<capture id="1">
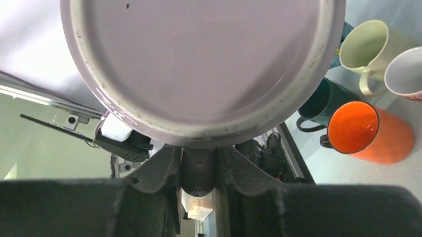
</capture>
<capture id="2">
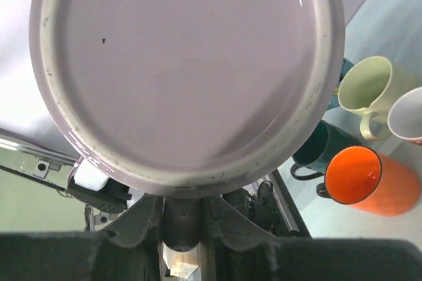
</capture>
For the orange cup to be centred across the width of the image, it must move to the left.
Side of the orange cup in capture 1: right.
